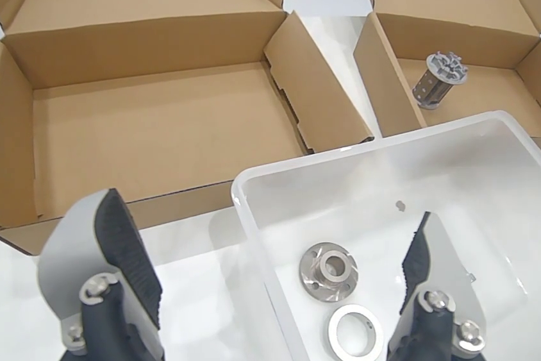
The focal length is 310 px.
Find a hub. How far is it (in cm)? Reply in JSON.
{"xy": [327, 270], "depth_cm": 29.3}
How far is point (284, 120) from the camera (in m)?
0.385
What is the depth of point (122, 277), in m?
0.087
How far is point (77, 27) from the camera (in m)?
0.314
